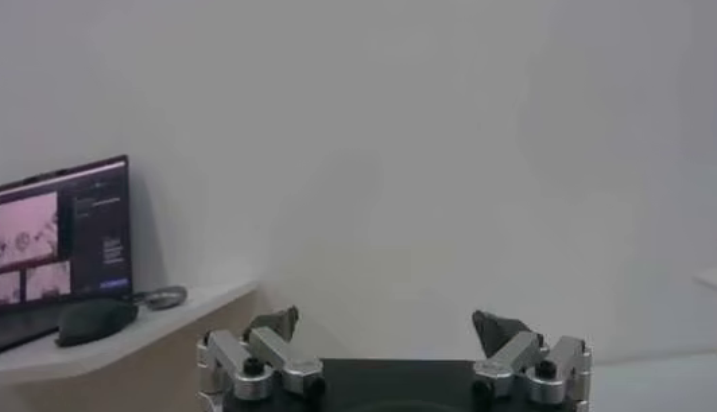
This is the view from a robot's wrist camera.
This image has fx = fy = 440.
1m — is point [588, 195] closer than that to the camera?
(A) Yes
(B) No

(A) Yes

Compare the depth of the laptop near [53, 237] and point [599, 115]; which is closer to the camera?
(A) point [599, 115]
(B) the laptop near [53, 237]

(A) point [599, 115]

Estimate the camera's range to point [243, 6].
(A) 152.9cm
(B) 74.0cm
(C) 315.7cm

(B) 74.0cm

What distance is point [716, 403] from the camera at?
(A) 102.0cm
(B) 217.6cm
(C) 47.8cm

(C) 47.8cm

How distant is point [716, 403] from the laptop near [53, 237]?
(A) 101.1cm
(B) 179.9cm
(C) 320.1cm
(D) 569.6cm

(A) 101.1cm

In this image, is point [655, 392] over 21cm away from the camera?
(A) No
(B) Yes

(B) Yes

